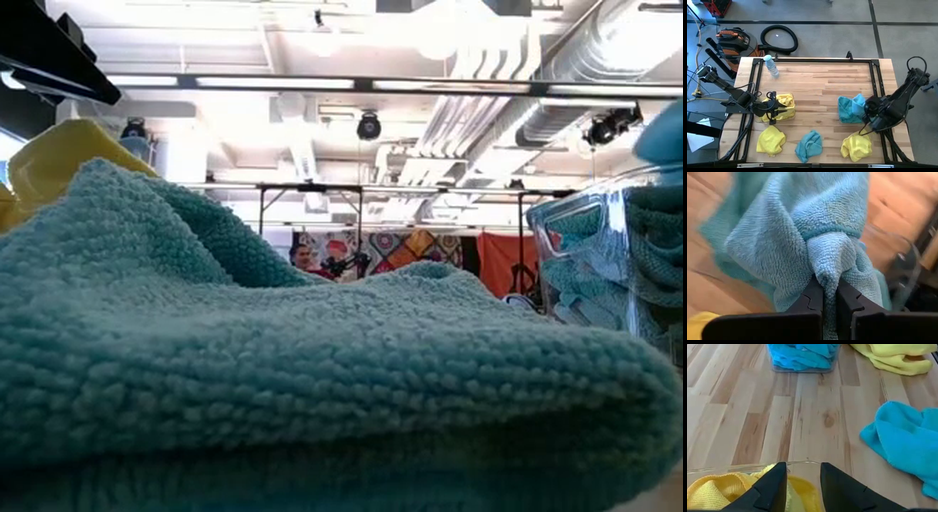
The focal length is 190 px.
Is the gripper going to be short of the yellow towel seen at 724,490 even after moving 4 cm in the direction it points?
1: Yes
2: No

1

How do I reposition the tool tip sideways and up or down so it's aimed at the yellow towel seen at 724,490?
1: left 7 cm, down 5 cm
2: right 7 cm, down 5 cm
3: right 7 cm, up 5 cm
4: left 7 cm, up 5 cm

1

